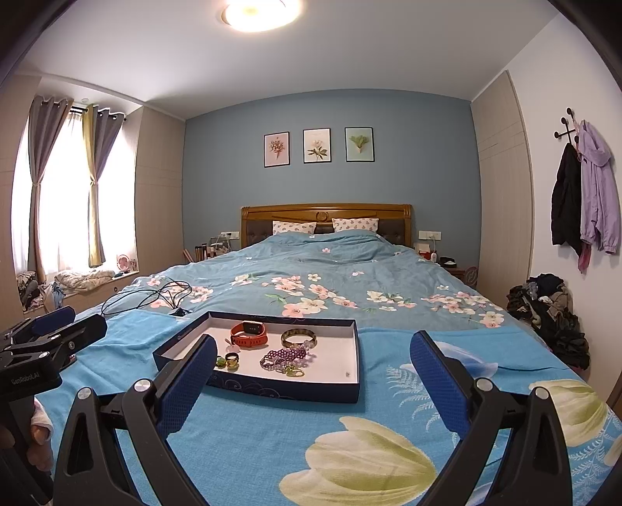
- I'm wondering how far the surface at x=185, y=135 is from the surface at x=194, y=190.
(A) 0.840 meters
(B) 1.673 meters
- A
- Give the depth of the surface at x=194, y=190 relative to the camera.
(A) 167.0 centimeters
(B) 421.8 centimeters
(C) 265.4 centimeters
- C
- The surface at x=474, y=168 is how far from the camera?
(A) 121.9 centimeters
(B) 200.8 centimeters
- B
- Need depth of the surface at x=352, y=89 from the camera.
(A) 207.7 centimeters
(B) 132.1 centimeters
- A
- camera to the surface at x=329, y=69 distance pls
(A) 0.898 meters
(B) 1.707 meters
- B
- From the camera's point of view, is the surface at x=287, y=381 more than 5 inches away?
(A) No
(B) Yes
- B
